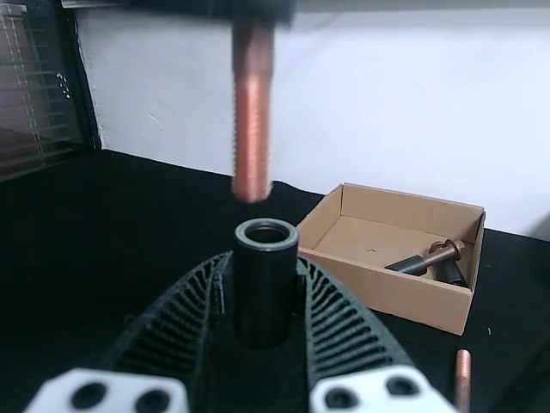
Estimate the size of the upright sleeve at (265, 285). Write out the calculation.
Real size: about 4.1 cm
Edges: (265, 218), (265, 348)
Size in pixels = 348 - 218 = 130 px
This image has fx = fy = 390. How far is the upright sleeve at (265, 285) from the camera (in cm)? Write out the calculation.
Depth = focal length * real size / size in pixels = 390 * 4.1 / 130 = 12.3 cm
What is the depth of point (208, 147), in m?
0.602
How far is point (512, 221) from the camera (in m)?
0.433
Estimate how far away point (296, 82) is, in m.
0.494
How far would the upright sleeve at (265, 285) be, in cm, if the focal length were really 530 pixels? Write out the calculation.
Depth = focal length * real size / size in pixels = 530 * 4.1 / 130 = 16.7 cm
